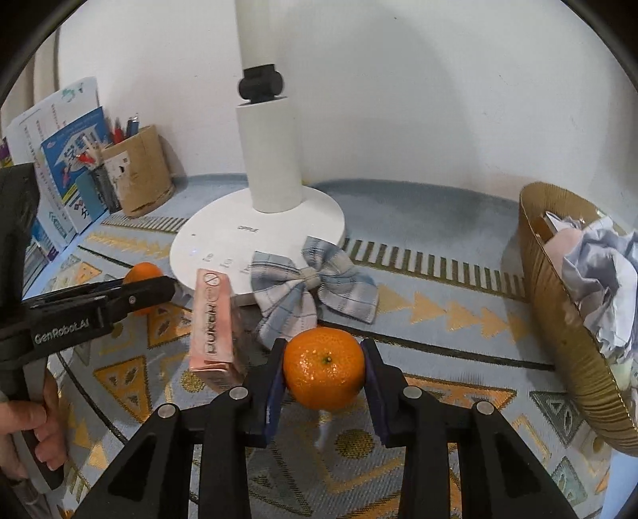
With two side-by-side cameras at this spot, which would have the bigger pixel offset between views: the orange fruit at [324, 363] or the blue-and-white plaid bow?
the orange fruit
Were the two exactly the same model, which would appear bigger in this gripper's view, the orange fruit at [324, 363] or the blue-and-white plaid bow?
the orange fruit
